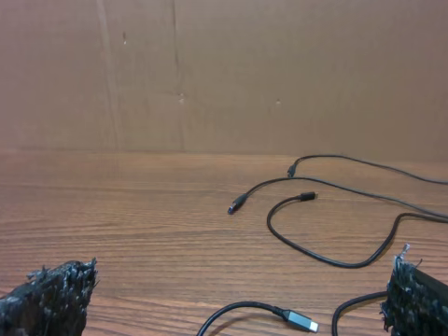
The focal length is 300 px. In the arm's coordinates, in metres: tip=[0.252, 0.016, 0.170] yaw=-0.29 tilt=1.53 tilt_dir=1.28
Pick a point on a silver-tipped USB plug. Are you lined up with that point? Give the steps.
Silver-tipped USB plug: pixel (301, 321)
Spot straight below the gripper: below the image
Offset right in the image ≈ 0.053 m
Offset up in the image ≈ 0.116 m
Image right, in the arm's axes = (cos(yaw), sin(yaw)) = (cos(-0.29), sin(-0.29)) = (0.958, -0.286)
Image up, in the arm's axes = (-sin(yaw), cos(yaw)) = (0.286, 0.958)
Move = offset right × image right + offset up × image up = 0.053 × (0.958, -0.286) + 0.116 × (0.286, 0.958) = (0.084, 0.096) m
New position = tip + move = (0.252, 0.016) + (0.084, 0.096) = (0.336, 0.112) m
Distance to move = √(0.084² + 0.096²) = 0.128 m
Lined up (within 0.02 m)? 0.128 ≥ 0.02, so no
